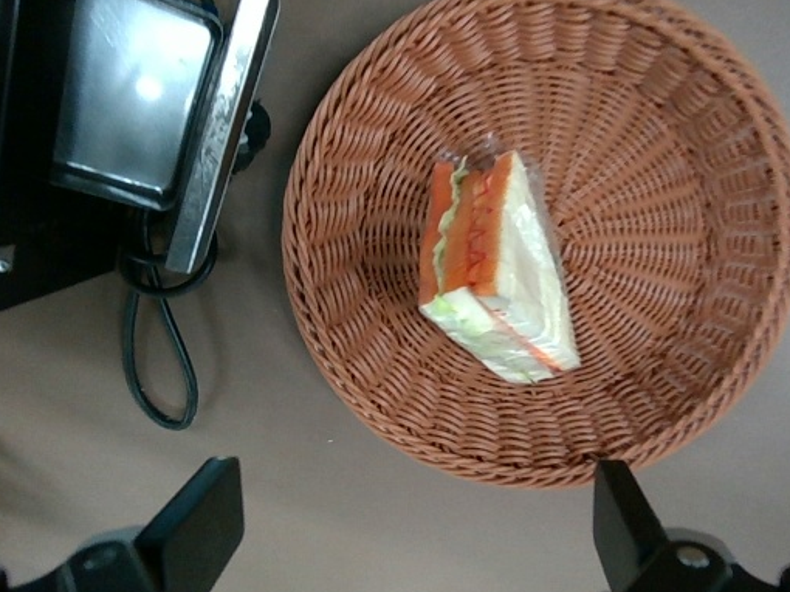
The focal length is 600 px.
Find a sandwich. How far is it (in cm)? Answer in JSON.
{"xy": [491, 292], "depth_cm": 26.0}
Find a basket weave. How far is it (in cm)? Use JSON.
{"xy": [654, 135], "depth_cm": 36.0}
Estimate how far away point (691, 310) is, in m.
0.386
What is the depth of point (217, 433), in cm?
42.3
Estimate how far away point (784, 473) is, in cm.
42.7
